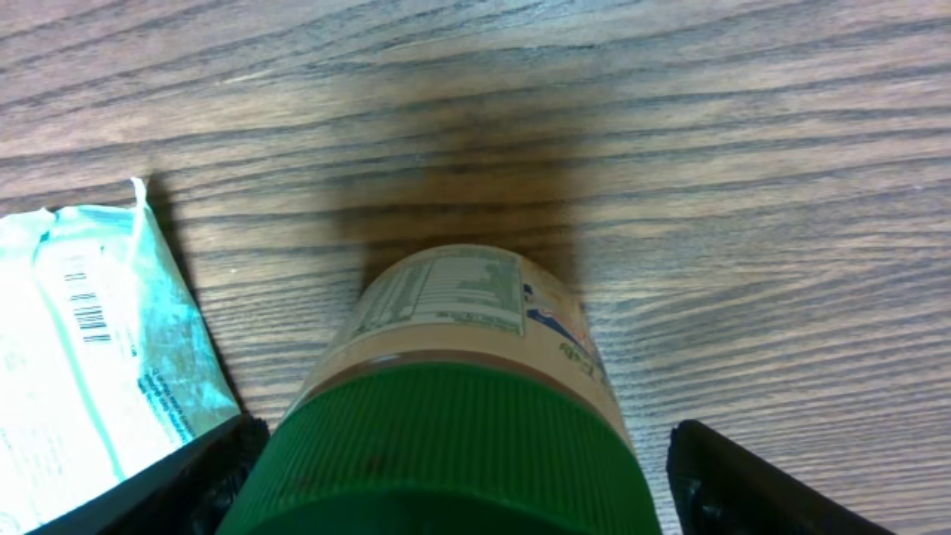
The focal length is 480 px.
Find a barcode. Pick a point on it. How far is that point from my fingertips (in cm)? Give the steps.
Where the fingertips would meet: at (470, 442), depth ~ 9.5 cm
Barcode: at (83, 299), depth ~ 11.9 cm
Ahead = object depth - fingertip depth = 11.9 - 9.5 = 2.4 cm
Right of the fingertips ~ -9.7 cm
Down from the fingertips ~ -2.6 cm
Straight-line distance = sqrt(ahead**2 + right**2 + down**2) = sqrt(2.4**2 + (-9.7)**2 + (-2.6)**2) = 10.3 cm
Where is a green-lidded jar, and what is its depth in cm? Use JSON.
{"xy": [450, 433], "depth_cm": 6.0}
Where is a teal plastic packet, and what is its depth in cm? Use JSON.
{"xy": [116, 393], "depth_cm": 12.4}
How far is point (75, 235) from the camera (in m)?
0.119
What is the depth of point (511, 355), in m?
0.076
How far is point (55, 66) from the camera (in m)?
0.118
